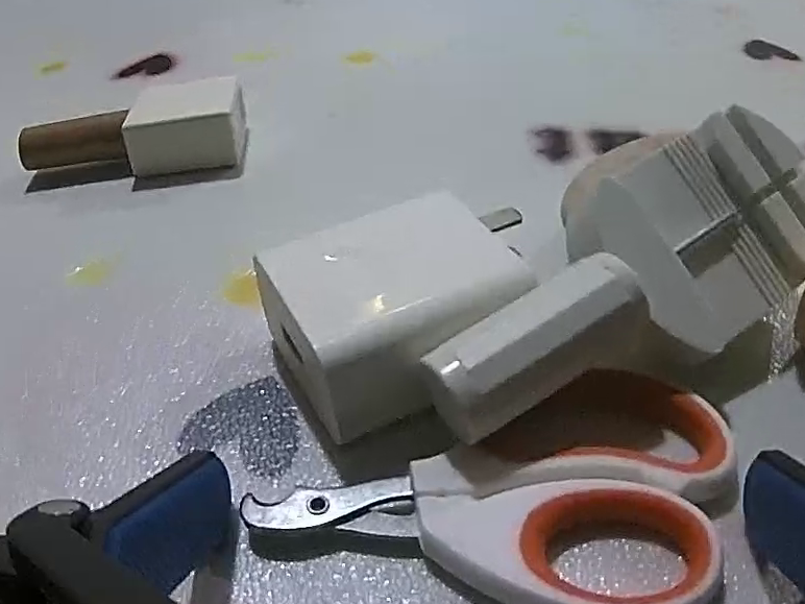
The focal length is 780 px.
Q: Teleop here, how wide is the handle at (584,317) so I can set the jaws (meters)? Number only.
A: 0.019
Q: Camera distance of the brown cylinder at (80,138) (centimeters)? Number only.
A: 24.0
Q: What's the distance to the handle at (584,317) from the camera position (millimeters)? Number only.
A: 149
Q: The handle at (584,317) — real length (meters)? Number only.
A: 0.047
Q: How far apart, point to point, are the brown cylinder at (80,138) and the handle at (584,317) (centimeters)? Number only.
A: 19.1
